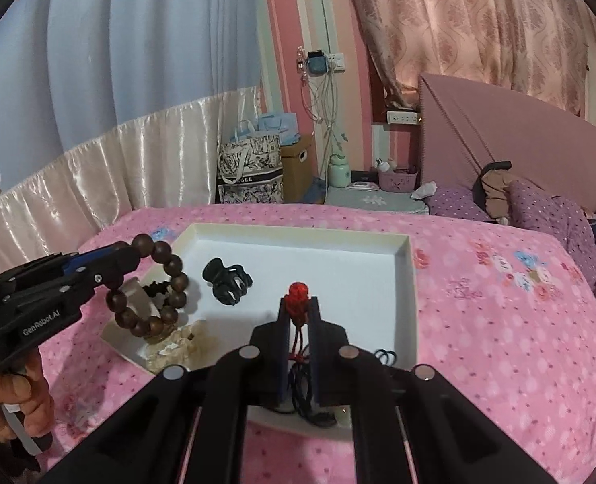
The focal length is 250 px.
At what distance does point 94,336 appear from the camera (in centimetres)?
23.9

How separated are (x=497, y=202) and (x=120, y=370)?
3.946 feet

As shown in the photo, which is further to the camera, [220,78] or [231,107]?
[231,107]

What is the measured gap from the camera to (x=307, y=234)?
0.329 metres

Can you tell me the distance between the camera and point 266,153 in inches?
34.82

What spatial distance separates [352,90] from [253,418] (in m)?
1.218

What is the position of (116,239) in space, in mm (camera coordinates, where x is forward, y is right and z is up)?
(430, -392, 4)

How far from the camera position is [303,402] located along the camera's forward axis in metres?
0.172

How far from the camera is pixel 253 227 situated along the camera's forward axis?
1.142 ft

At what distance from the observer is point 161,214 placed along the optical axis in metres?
0.494

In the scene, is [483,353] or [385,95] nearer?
[483,353]

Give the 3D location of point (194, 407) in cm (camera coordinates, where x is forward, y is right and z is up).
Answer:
(6.2, -3.3, -5.4)

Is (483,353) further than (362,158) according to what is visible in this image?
No

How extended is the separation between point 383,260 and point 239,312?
18.7 cm

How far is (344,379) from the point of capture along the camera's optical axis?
71mm

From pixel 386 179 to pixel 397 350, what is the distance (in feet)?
3.392

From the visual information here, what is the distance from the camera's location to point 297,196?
1.116 m

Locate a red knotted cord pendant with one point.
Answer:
[296,294]
